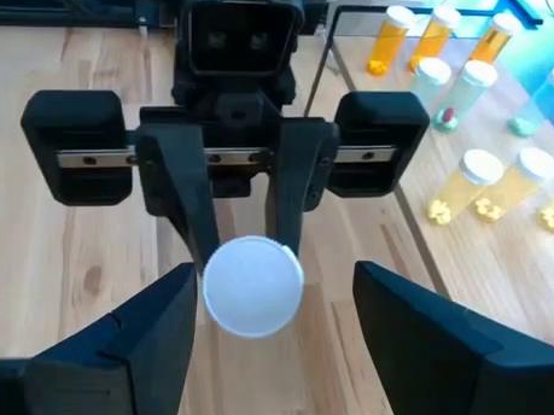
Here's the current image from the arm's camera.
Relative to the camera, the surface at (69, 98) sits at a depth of 17.1 centimeters.
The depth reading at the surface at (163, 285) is 8.6 centimeters.
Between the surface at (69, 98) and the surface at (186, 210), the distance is 7.9 centimeters.
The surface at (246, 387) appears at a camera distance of 35.4 centimeters.
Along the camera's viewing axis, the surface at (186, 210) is 15.7 centimeters out.
